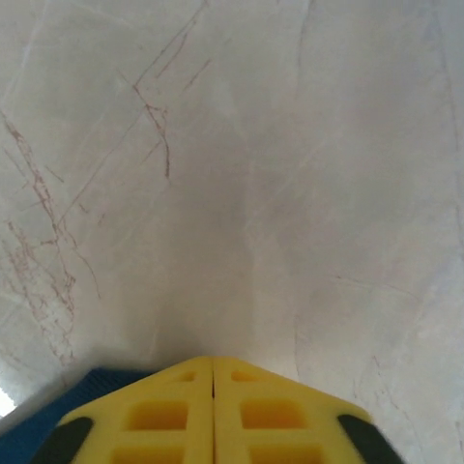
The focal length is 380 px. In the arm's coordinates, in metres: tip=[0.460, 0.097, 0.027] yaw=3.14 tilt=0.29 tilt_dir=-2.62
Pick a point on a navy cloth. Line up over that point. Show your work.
Navy cloth: pixel (18, 444)
Spot straight below the gripper: (210, 370)
Error right in the image ≈ -0.046 m
Error up in the image ≈ -0.013 m
Image right, in the arm's axes = (cos(yaw), sin(yaw)) = (cos(3.14), sin(3.14)) = (-1.000, 0.002)
Image up, in the arm's axes = (-sin(yaw), cos(yaw)) = (-0.002, -1.000)
Move = error right × image right + error up × image up = -0.046 × (-1.000, 0.002) + (-0.013) × (-0.002, -1.000) = (0.046, 0.013) m
New position = tip + move = (0.460, 0.097) + (0.046, 0.013) = (0.506, 0.110) m
Length of the move = √(0.046² + 0.013²) = 0.048 m
Lined up to begin with (within 0.02 m)? 0.048 ≥ 0.02, so no
